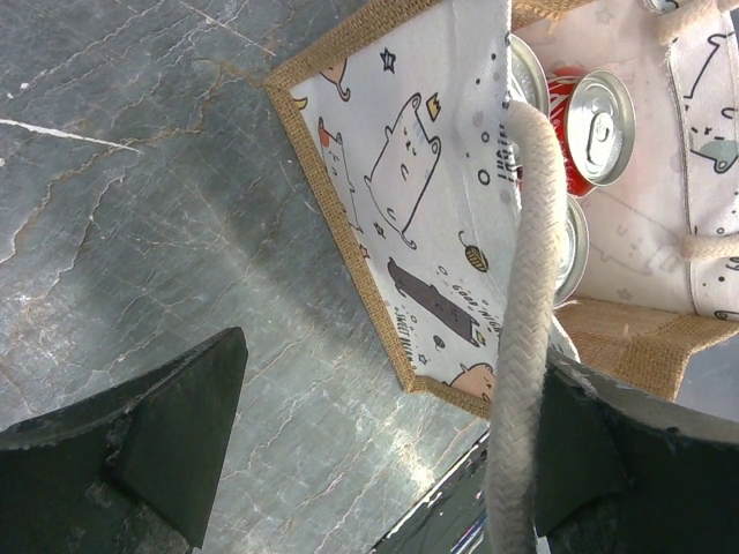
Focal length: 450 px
**Question:** Please report the distance between the lens and the spot at <116, 486>.
**Answer:** 7.5cm

**Question:** Please report the distance between the lens and the spot at <695, 38>.
**Answer:** 20.5cm

**Question:** Please report the distance between the lens and the spot at <381, 136>.
**Answer:** 19.0cm

**Question:** Please report the distance between the lens and the spot at <199, 47>.
**Answer:** 22.6cm

**Question:** Please report the distance between the lens and the spot at <565, 272>.
**Answer:** 21.3cm

**Question:** Please report the distance between the lens and the spot at <361, 331>.
**Answer:** 29.1cm

**Question:** I'd like to know the distance between the spot at <695, 38> and the spot at <361, 331>.
**Answer:** 23.0cm

**Question:** How far is the spot at <708, 27> from where the picture was taken?
**Answer:** 19.9cm

